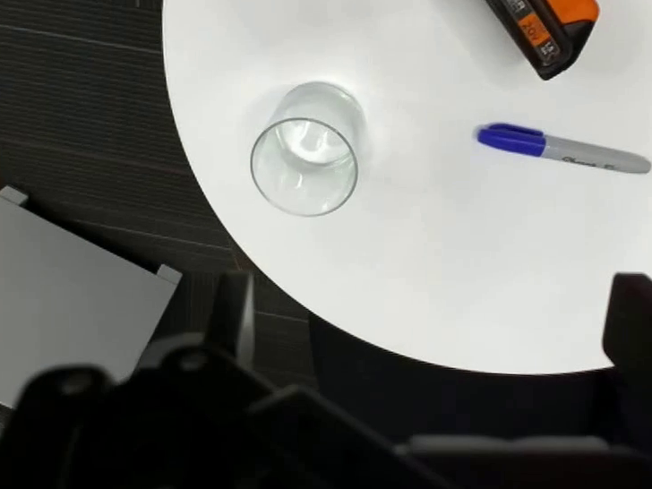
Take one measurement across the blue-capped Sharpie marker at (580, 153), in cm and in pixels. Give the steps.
Physical size ≈ 14.1 cm
Edge pixels: (478, 130), (649, 169)
Apparent size = √((649 - 478)² + (169 - 130)²) = 175 px
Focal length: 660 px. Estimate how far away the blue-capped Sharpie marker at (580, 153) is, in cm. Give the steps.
Distance = focal length · physical size / apparent size = 660 · 14.1 / 175 = 53.2 cm
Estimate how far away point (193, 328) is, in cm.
161.2
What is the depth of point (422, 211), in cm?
58.9
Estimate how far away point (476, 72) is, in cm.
52.1
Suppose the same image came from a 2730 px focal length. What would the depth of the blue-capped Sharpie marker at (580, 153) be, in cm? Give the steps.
Distance = focal length · physical size / apparent size = 2730 · 14.1 / 175 = 220.0 cm
